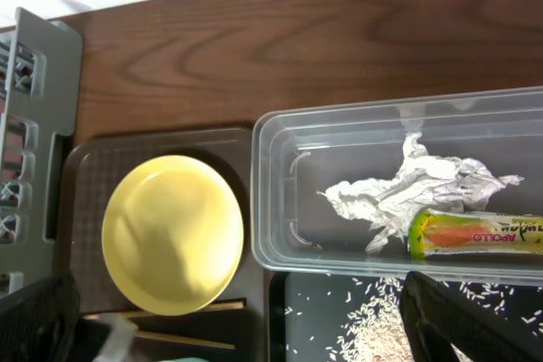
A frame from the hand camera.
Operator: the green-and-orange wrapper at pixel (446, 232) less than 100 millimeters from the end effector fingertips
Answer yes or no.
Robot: No.
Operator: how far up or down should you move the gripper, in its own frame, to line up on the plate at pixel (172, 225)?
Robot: 148 millimeters down.
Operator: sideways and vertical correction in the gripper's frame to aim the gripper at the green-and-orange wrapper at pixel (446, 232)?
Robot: 186 millimeters right; 91 millimeters down.
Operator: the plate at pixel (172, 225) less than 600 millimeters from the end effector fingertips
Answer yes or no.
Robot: Yes.
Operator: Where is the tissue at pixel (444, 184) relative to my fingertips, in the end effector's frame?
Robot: 190 millimeters right; 56 millimeters down; 197 millimeters forward.
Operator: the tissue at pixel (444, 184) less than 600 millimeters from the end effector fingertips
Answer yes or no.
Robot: Yes.
